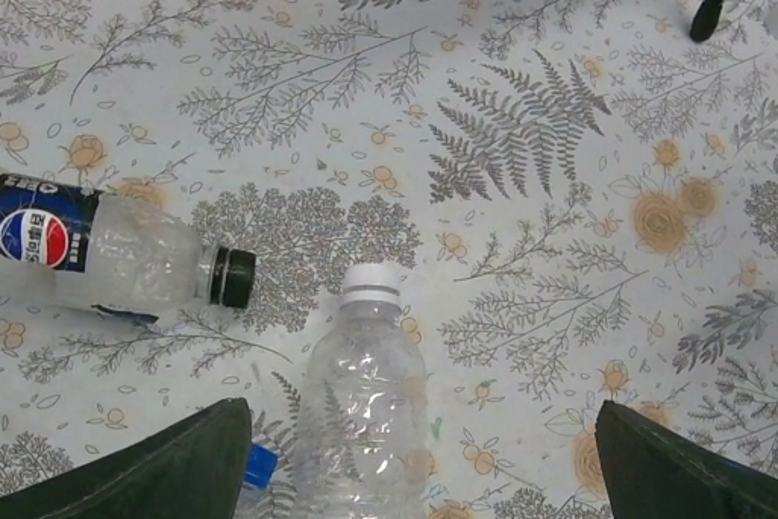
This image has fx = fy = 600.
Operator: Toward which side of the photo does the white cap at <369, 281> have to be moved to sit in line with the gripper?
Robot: Right
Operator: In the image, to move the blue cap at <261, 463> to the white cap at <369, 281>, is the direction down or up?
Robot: Up
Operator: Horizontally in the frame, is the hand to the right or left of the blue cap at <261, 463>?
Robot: Right
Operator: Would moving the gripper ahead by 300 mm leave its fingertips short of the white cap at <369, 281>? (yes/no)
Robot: No
